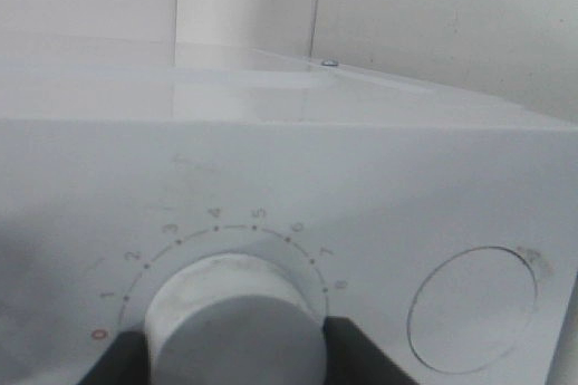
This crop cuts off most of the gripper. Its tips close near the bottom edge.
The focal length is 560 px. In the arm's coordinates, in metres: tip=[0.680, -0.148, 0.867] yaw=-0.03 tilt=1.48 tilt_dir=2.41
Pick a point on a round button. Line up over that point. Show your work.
Round button: at (472, 308)
Going straight down, the gripper lands at: (222, 366)
Gap right in the image ≈ -0.005 m, after correcting for the viewing angle (in raw pixels, the point is right of the landing spot)
Gap up in the image ≈ 0.015 m
Image right, in the arm's axes = (cos(yaw), sin(yaw)) = (cos(-0.03), sin(-0.03)) = (1.000, -0.030)
Image up, in the arm's axes = (-sin(yaw), cos(yaw)) = (0.030, 1.000)
Move = gap right × image right + gap up × image up = -0.005 × (1.000, -0.030) + 0.015 × (0.030, 1.000) = (-0.005, 0.015) m
New position = tip + move = (0.680, -0.148) + (-0.005, 0.015) = (0.675, -0.133) m
Distance to move = √((-0.005)² + 0.015²) = 0.016 m
Lined up before the move (within 0.02 m)? 0.016 < 0.02, so yes
